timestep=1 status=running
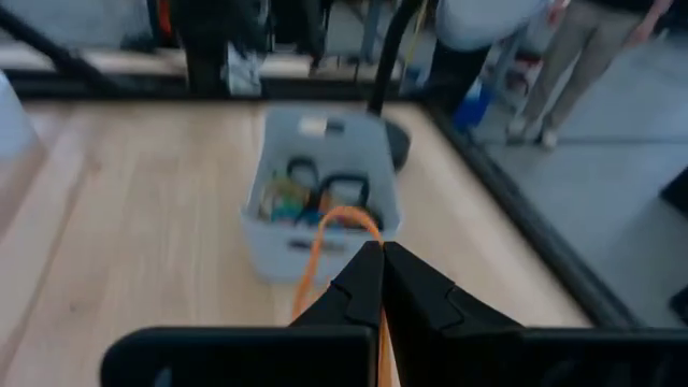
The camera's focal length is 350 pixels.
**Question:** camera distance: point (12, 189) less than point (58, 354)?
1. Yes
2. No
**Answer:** 2

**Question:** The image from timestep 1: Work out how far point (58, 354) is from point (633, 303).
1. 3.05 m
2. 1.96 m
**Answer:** 2

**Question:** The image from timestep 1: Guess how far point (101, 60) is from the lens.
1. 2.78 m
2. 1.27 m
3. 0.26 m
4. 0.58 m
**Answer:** 4

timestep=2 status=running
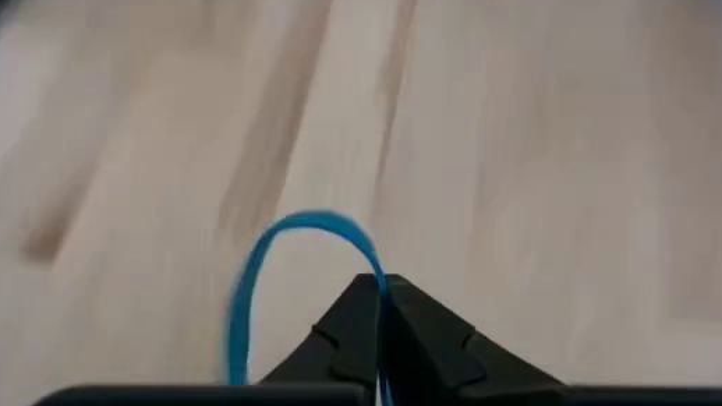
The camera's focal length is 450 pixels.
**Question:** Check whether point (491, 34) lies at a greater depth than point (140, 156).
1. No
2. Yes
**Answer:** 2

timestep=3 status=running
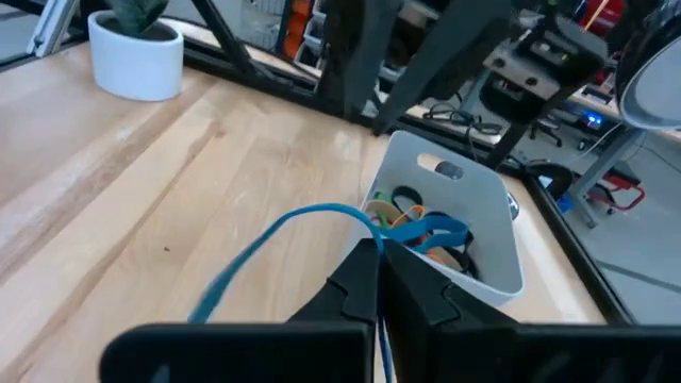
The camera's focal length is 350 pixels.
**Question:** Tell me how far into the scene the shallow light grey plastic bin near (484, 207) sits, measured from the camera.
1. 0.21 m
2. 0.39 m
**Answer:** 2

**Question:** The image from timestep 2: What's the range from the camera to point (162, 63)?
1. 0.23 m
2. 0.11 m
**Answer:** 1

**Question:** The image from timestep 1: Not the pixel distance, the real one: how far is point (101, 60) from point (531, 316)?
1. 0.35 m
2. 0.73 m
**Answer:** 2

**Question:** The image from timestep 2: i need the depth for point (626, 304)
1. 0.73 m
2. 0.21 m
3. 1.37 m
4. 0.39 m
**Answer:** 2

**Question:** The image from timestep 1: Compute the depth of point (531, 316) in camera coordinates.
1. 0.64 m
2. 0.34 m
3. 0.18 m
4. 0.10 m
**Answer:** 2

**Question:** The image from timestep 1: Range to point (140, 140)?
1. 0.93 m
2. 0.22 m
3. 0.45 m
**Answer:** 3

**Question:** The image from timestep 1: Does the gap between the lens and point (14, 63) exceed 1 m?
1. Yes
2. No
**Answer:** 2

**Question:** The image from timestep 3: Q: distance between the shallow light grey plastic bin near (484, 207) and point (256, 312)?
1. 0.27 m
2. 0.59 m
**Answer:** 1

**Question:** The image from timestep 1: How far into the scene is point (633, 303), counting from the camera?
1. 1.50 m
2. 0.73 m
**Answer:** 1

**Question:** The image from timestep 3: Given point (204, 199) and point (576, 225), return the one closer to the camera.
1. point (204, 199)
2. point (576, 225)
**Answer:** 1

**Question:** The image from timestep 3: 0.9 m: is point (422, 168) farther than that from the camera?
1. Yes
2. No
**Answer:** 2

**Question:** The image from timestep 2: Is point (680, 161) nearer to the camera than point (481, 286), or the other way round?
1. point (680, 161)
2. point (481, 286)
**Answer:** 2

